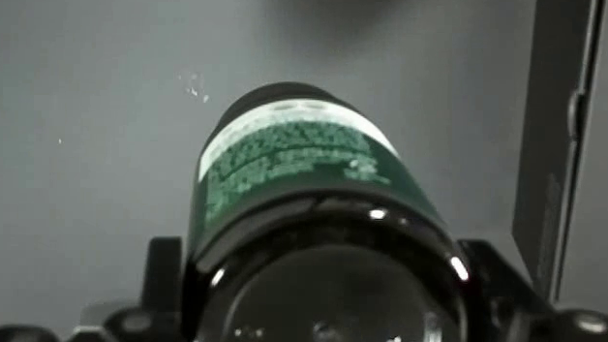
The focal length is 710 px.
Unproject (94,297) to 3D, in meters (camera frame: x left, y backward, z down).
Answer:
(0.137, -0.448, 0.083)

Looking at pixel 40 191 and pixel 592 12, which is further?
pixel 40 191

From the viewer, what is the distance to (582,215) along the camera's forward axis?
1.032ft

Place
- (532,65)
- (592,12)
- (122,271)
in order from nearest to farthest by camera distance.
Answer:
(592,12) → (532,65) → (122,271)

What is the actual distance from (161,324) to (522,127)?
0.975 feet

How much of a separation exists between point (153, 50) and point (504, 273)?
0.261 m

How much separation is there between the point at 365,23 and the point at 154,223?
0.168 meters

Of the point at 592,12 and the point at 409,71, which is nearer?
the point at 592,12

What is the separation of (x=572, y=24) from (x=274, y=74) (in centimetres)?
14.0

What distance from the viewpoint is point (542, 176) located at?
344 millimetres

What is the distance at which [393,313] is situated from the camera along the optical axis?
0.499ft

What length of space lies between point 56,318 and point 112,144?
0.143m

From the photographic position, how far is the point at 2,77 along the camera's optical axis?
37.9cm

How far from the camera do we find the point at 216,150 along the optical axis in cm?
19.6

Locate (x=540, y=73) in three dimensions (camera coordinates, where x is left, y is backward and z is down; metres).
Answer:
(-0.105, -0.346, -0.044)

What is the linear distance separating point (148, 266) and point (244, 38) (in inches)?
9.30

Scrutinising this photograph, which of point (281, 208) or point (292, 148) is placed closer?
point (281, 208)

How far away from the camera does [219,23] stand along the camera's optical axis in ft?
1.185

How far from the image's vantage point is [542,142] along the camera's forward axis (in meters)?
0.343

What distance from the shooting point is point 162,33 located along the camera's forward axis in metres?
0.364

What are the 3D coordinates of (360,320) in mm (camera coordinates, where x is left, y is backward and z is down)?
(-12, -152, 31)

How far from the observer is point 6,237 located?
1.408 feet

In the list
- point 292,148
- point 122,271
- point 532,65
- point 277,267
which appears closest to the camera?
point 277,267
